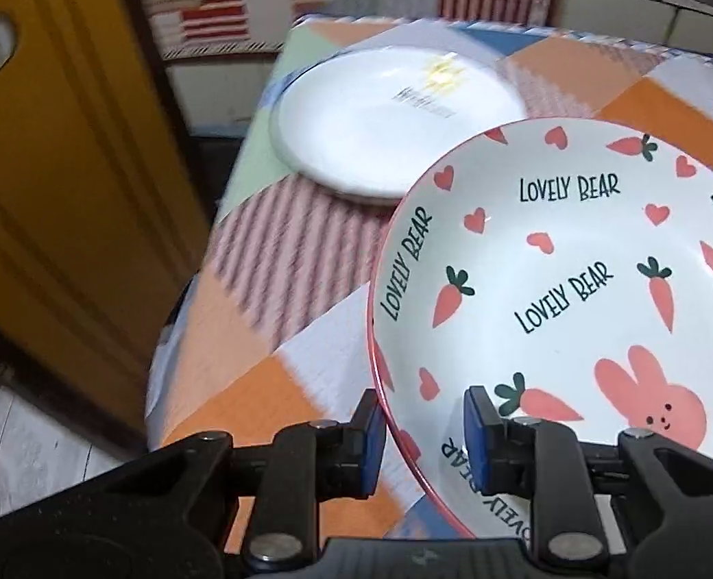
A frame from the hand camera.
[INFO] depth reading for pixel [20, 437]: 1.047 meters
[INFO] sun plate in frame: yes
[INFO] tabletop pixel: [251, 391]
